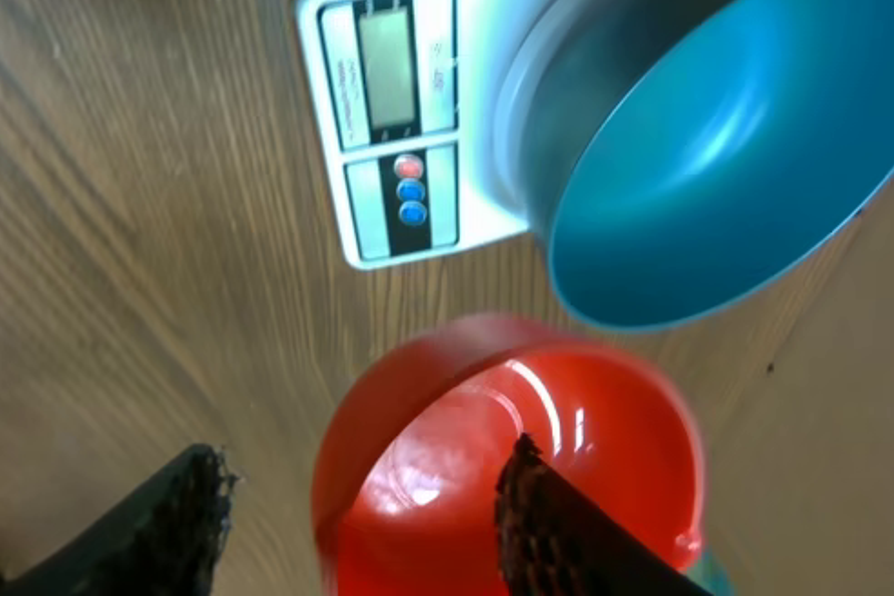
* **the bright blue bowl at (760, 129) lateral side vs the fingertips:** right
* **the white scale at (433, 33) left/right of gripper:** right
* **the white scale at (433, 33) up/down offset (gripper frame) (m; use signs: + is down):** -0.053
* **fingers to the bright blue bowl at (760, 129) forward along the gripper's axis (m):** 0.219
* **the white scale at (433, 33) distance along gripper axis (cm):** 18.9
